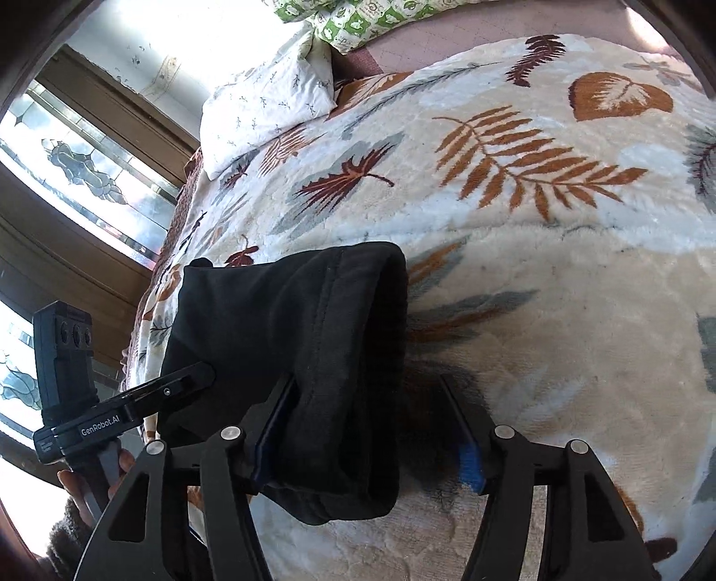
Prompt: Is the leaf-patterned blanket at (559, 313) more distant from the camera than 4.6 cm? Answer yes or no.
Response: Yes.

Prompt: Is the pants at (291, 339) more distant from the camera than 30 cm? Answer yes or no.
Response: No.

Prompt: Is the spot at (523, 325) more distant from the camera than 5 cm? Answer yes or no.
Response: Yes.

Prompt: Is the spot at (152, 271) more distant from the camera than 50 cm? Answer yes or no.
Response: Yes.

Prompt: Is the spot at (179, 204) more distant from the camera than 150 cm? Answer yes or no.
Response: No.

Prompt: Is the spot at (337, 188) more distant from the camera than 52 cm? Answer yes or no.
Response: No.

